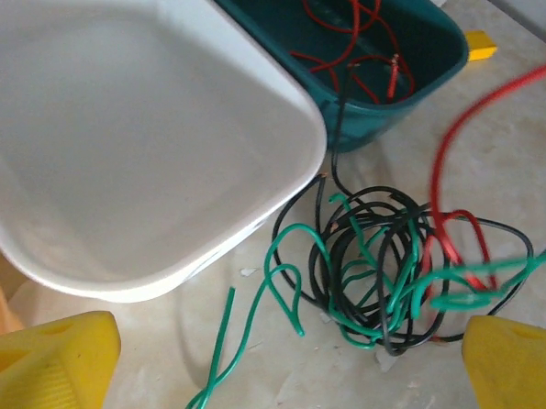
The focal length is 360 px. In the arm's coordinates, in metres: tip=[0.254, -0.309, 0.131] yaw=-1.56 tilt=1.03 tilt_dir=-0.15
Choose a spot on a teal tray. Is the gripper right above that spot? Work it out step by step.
Teal tray: pixel (432, 60)
Spot straight below the gripper: (232, 378)
Error right in the image ≈ 0.142 m
Error up in the image ≈ 0.244 m
Image right, in the arm's axes = (cos(yaw), sin(yaw)) = (cos(-1.56), sin(-1.56)) = (0.011, -1.000)
Image up, in the arm's axes = (-sin(yaw), cos(yaw)) = (1.000, 0.011)
Move = error right × image right + error up × image up = 0.142 × (0.011, -1.000) + 0.244 × (1.000, 0.011) = (0.246, -0.139) m
Target = tip + move = (0.254, -0.309) + (0.246, -0.139) = (0.500, -0.448) m
Distance to move = √(0.246² + (-0.139)²) = 0.283 m
Lined up (within 0.02 m)? 0.283 ≥ 0.02, so no
